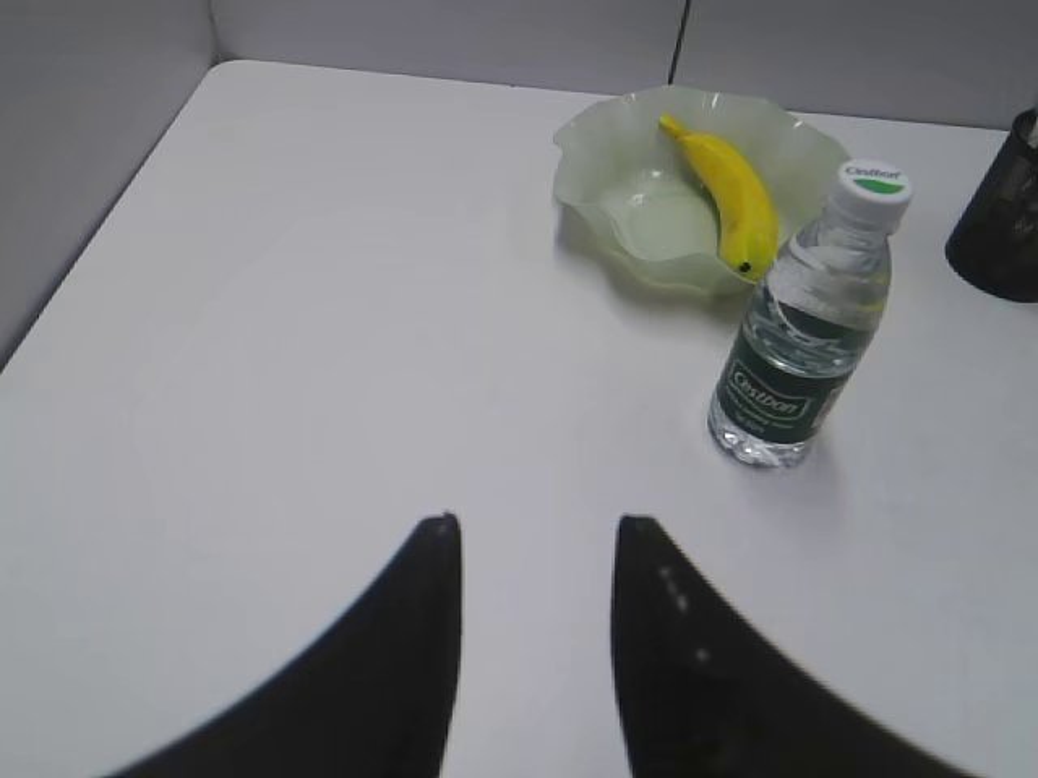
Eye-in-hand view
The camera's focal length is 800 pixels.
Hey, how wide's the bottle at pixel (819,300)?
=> 2.2 inches
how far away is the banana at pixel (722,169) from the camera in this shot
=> 22.2 inches
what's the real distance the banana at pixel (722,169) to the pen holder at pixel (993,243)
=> 7.3 inches
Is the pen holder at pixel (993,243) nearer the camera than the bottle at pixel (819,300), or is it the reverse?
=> the bottle
